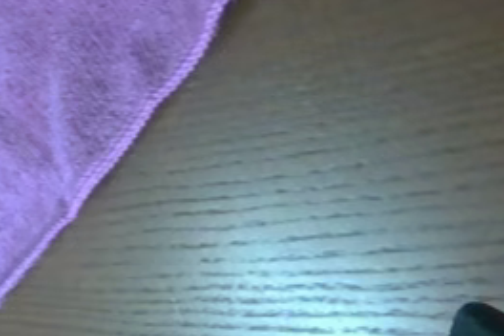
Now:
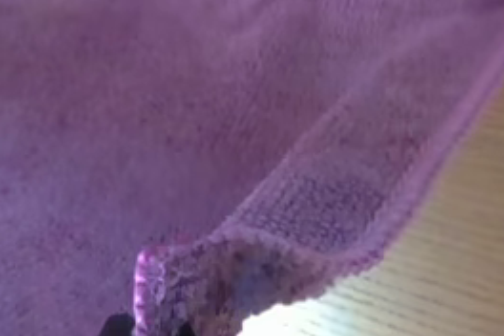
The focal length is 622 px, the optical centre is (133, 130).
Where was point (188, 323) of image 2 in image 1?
on the gripper
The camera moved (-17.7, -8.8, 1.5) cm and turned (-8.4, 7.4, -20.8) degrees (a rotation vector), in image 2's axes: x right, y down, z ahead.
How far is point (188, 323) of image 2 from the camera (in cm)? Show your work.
Match in image 1: it moves with the camera, so can't triangulate
Estimated depth ≈ 8.5 cm
